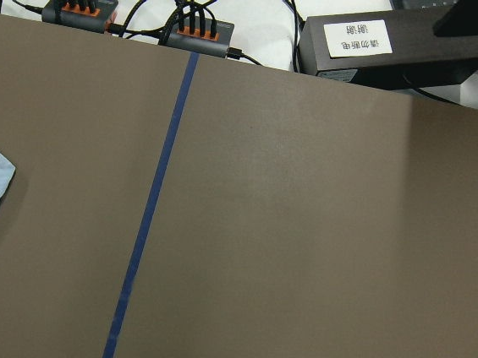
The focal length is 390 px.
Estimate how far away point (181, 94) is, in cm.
44.1
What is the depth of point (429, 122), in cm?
43.4
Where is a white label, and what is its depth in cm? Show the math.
Pixel: (360, 38)
Endpoints: (327, 41), (387, 36)
Span in pixels = √((387 − 327)² + (41 − 36)²) = 60 px
Actual span ≈ 7.9 cm
Depth = focal length × actual span / span in pixels = 390 × 7.9 / 60 = 51.4 cm
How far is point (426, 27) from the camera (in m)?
0.504
